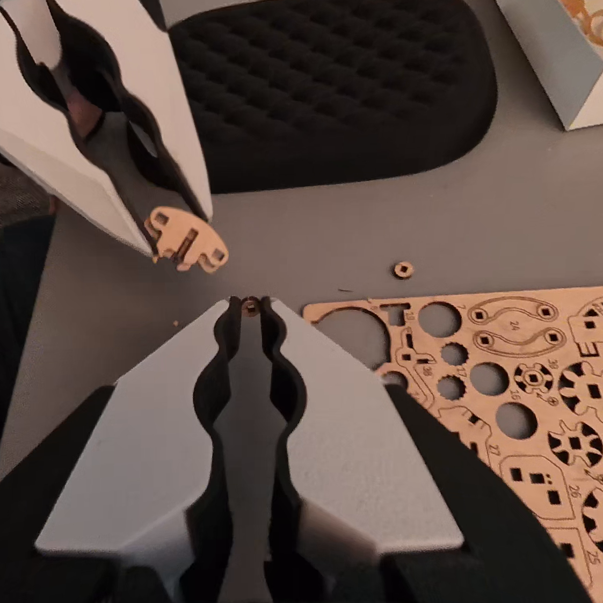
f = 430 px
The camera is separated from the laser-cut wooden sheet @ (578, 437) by 6.0 inches.
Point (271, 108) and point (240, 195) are 1.7 inches apart.
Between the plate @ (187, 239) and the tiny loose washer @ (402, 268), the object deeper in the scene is the tiny loose washer.
